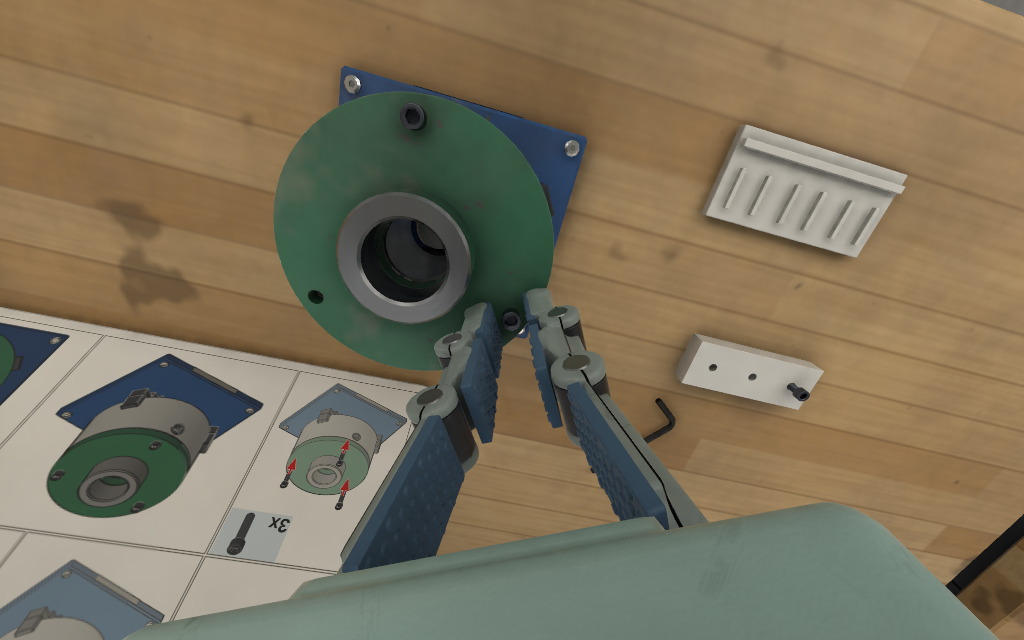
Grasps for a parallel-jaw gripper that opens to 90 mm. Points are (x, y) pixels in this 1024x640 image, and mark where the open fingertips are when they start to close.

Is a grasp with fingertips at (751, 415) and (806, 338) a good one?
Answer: Yes

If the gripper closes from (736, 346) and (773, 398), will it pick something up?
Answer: No

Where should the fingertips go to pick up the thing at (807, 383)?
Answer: [[726, 398], [761, 336]]

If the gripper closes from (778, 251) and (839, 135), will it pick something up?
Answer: Yes

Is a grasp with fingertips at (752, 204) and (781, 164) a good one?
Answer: No

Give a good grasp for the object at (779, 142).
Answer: [[770, 249], [832, 132]]

